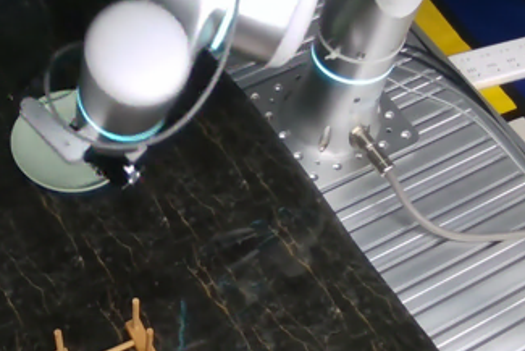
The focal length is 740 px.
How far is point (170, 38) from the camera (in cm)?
63.6
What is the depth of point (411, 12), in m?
0.976
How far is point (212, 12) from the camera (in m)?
0.696
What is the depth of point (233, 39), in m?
0.736
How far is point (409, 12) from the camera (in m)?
0.973
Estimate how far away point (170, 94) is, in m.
0.649
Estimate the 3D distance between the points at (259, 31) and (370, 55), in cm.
36.3
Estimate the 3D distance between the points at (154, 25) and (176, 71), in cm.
4.4
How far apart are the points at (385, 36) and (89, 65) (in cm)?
51.9
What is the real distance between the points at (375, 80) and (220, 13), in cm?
45.2
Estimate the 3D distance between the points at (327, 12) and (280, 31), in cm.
34.7
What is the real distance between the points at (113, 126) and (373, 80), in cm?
51.1
